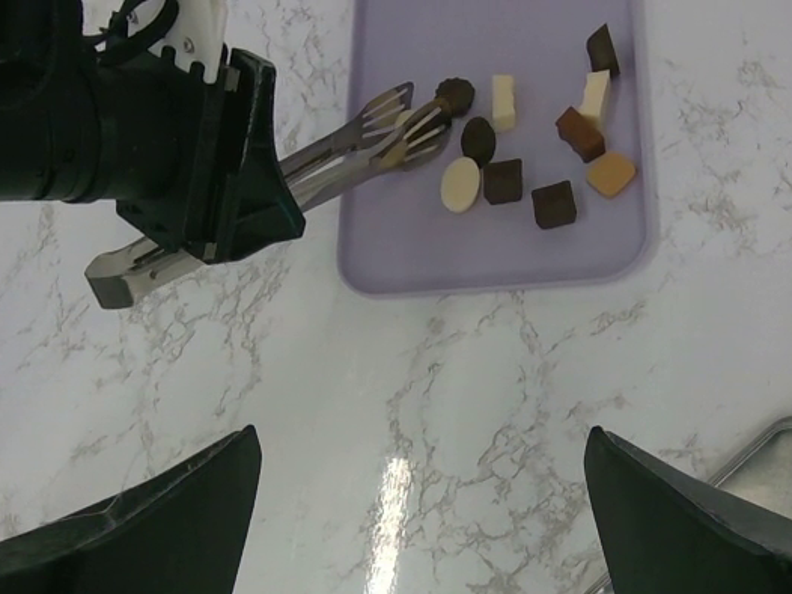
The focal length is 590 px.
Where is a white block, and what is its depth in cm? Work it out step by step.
Position in the image: (505, 86)
Edge pixels: (504, 76), (504, 130)
Size in the image = 130 - 76 = 54 px
Real size ≈ 3.9 cm
Distance from the camera = focal length · real size / size in the image = 590 · 3.9 / 54 = 42.6 cm
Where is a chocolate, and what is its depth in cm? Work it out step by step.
Position in the image: (554, 207)
Edge pixels: (549, 186), (559, 226)
Size in the image = √((559 - 549)² + (226 - 186)²) = 41 px
Real size ≈ 2.8 cm
Distance from the camera = focal length · real size / size in the image = 590 · 2.8 / 41 = 40.3 cm
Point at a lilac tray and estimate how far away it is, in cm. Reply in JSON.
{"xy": [404, 244], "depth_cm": 43.7}
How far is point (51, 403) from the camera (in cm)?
50.4
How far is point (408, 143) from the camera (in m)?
0.439
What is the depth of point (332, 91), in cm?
49.3
